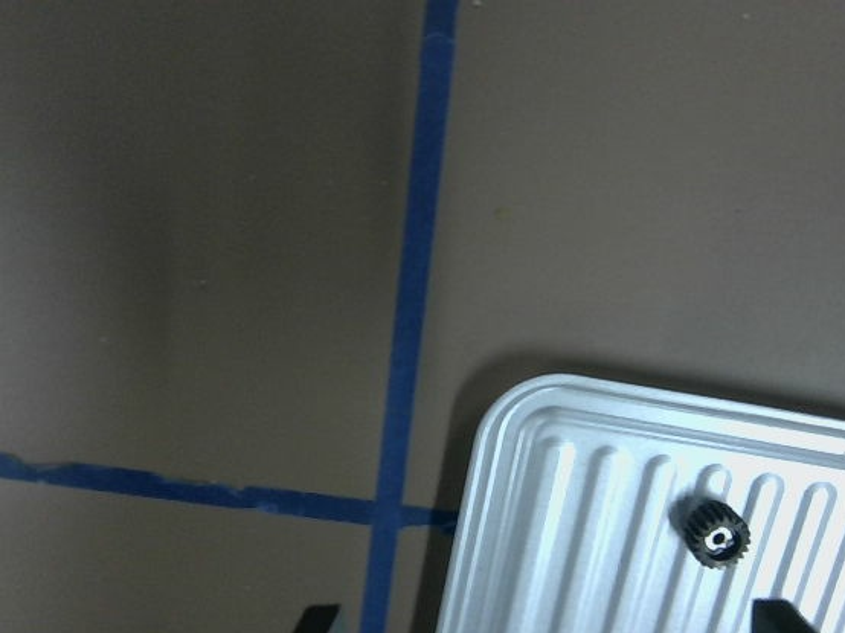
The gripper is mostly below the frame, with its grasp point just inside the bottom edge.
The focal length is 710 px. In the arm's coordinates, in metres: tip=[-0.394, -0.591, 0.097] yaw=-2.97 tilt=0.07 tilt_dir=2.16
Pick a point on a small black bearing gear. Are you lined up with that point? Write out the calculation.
Small black bearing gear: at (717, 533)
Spot straight below the gripper: (516, 480)
Gap right in the image ≈ 0.071 m
Gap up in the image ≈ -0.019 m
Image right, in the arm's axes = (cos(yaw), sin(yaw)) = (cos(-2.97), sin(-2.97)) = (-0.985, -0.171)
Image up, in the arm's axes = (-sin(yaw), cos(yaw)) = (0.171, -0.985)
Move = gap right × image right + gap up × image up = 0.071 × (-0.985, -0.171) + (-0.019) × (0.171, -0.985) = (-0.073, 0.007) m
Goal = tip + move = (-0.394, -0.591) + (-0.073, 0.007) = (-0.467, -0.584) m
Distance to move = √((-0.073)² + 0.007²) = 0.073 m
Lined up (within 0.02 m)? 0.073 ≥ 0.02, so no
